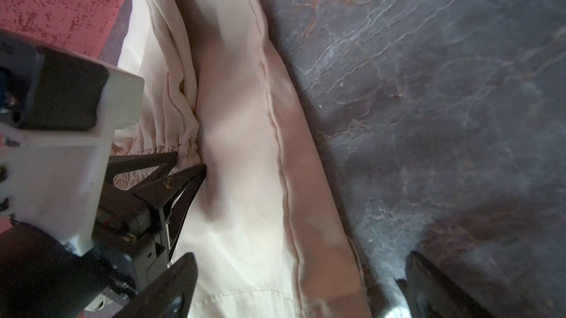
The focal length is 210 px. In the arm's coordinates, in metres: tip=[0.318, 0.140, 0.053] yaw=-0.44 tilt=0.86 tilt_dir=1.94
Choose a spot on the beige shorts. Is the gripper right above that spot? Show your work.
Beige shorts: pixel (244, 157)
Going straight down, the gripper lands at: (331, 246)
Offset right in the image: about -0.078 m
Offset up in the image: about 0.047 m
Image right, in the arm's axes = (cos(yaw), sin(yaw)) = (cos(-0.44), sin(-0.44)) = (0.905, -0.426)
Image up, in the arm's axes = (-sin(yaw), cos(yaw)) = (0.426, 0.905)
Move = offset right * image right + offset up * image up = -0.078 * (0.905, -0.426) + 0.047 * (0.426, 0.905) = (-0.051, 0.076) m
Goal = tip + move = (0.318, 0.140) + (-0.051, 0.076) = (0.267, 0.216) m
Distance to move = sqrt((-0.051)^2 + 0.076^2) = 0.092 m
Lined up (within 0.02 m)? 0.092 >= 0.02, so no
